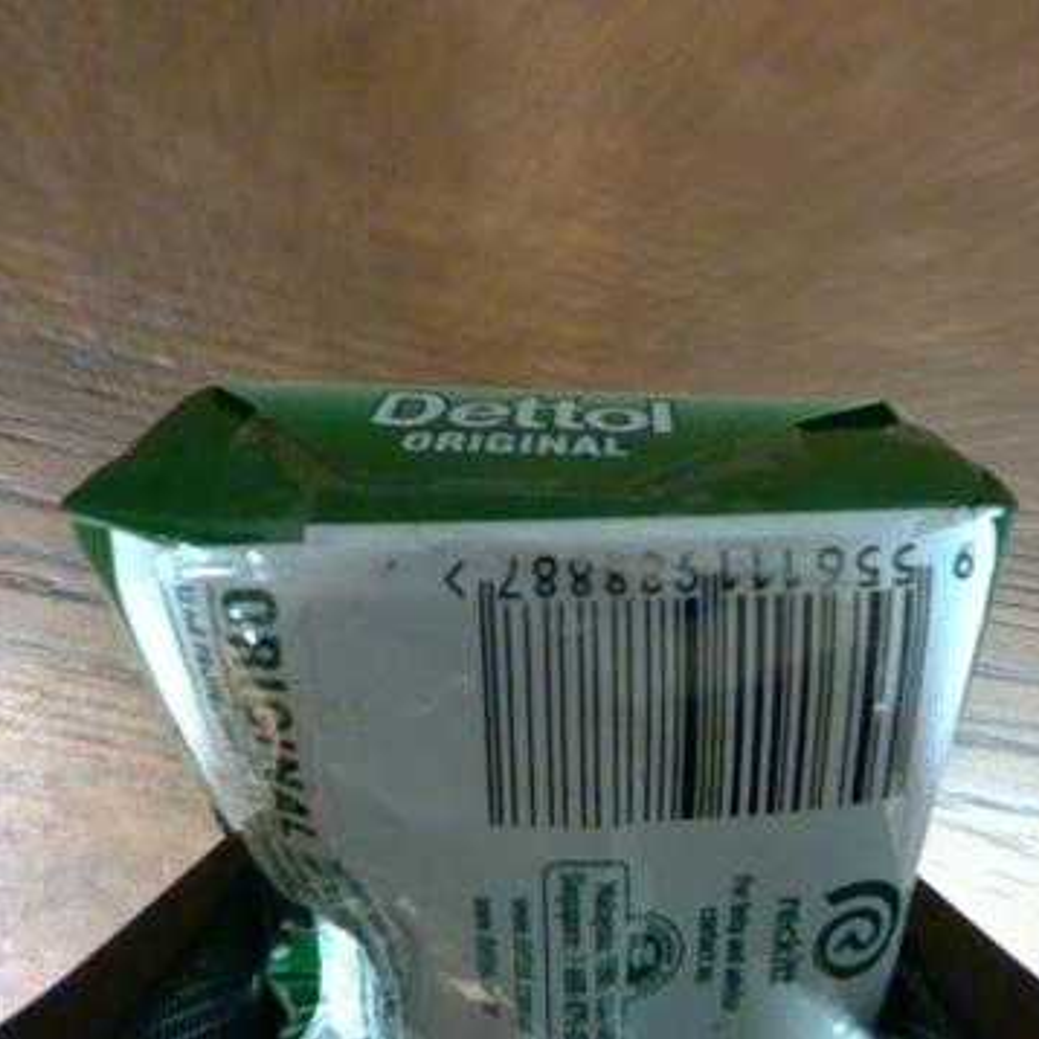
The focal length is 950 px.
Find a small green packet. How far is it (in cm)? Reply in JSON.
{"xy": [558, 631], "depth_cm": 5.8}
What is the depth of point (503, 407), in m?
0.070
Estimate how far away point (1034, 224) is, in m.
0.116
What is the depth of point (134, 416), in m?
0.119
